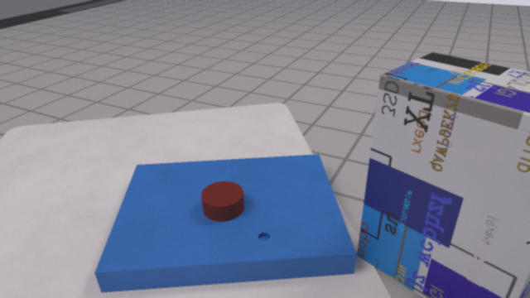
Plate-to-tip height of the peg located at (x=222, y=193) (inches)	0.5
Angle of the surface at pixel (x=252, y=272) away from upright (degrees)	0
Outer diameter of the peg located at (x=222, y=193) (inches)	1.1
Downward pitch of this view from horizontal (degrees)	30
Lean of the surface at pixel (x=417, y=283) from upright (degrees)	0
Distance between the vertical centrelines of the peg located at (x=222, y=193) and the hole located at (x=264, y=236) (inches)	1.6
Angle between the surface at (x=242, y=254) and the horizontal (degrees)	0
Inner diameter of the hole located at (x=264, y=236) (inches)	0.3
